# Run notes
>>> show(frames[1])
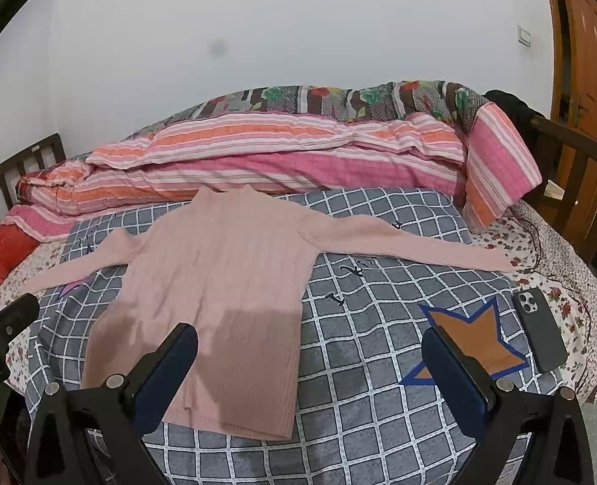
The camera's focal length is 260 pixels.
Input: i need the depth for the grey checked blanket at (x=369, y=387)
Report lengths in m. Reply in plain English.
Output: Depth: 0.246 meters.
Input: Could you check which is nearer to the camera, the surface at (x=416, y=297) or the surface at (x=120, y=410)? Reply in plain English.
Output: The surface at (x=120, y=410) is nearer the lens.
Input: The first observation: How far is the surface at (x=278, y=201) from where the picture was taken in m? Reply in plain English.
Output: Its depth is about 0.572 meters.
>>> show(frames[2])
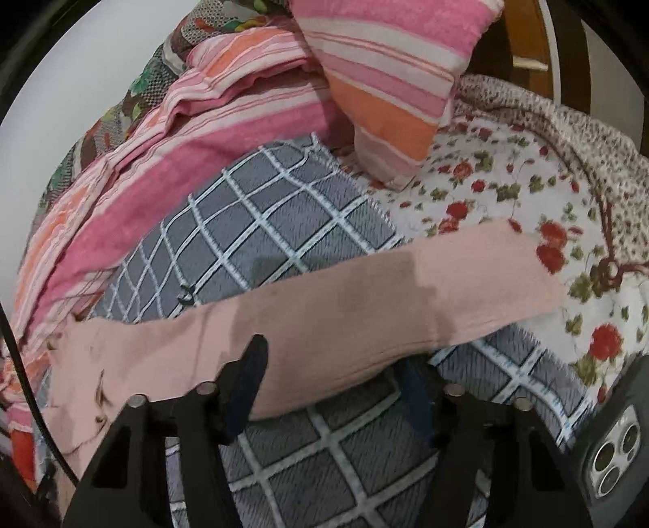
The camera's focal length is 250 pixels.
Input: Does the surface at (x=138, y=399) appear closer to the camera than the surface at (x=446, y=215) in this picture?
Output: Yes.
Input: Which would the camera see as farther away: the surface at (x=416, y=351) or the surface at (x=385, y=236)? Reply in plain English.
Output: That would be the surface at (x=385, y=236).
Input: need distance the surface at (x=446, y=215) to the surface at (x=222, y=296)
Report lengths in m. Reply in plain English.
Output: Estimated: 0.175 meters.
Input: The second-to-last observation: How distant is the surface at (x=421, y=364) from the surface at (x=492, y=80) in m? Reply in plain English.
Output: Straight line: 0.963 meters.
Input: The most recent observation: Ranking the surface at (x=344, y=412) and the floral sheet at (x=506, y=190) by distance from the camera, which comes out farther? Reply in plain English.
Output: The floral sheet at (x=506, y=190) is the more distant one.
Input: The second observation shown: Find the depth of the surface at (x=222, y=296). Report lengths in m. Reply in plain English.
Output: It's 0.177 meters away.
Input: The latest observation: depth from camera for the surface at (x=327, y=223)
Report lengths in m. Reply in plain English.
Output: That's 0.173 meters.
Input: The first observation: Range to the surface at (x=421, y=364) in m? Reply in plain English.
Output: Roughly 0.256 meters.
